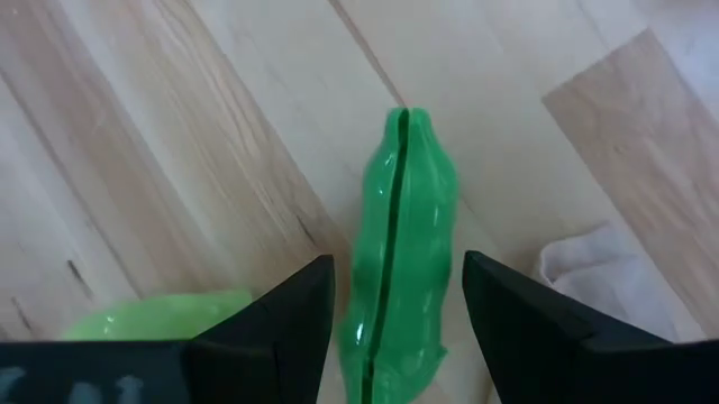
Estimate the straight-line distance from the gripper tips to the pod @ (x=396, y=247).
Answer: 0.010 m
